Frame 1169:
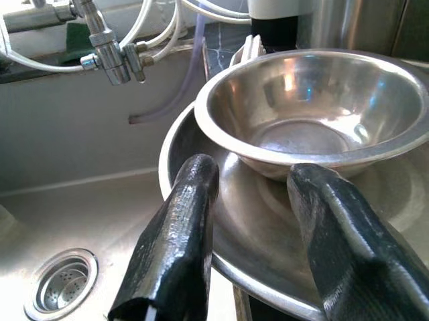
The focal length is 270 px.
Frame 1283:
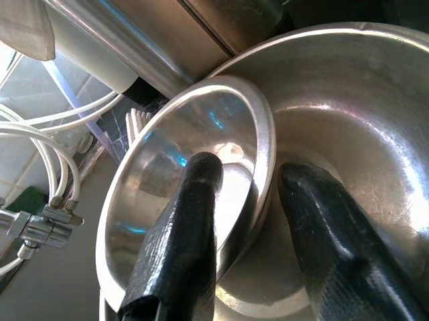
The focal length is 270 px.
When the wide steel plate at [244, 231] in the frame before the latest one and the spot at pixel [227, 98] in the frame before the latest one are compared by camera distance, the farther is the spot at pixel [227, 98] in the frame before the latest one.
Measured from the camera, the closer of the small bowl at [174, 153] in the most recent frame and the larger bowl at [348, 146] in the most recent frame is the larger bowl.
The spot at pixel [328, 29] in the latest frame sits 12.3 centimetres from the camera.
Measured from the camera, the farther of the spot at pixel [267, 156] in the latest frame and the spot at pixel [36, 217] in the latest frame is the spot at pixel [36, 217] in the latest frame.
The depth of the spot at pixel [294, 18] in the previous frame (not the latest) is 31.3 centimetres.
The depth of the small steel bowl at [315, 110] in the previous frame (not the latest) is 19.0 centimetres.
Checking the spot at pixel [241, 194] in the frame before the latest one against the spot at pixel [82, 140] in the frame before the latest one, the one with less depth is the spot at pixel [241, 194] in the frame before the latest one.
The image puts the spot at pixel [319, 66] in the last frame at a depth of 13.7 centimetres.
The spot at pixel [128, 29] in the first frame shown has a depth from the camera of 41.3 centimetres.
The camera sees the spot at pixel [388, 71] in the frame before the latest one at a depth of 15.8 centimetres.
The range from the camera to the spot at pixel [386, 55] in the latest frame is 10.6 centimetres.
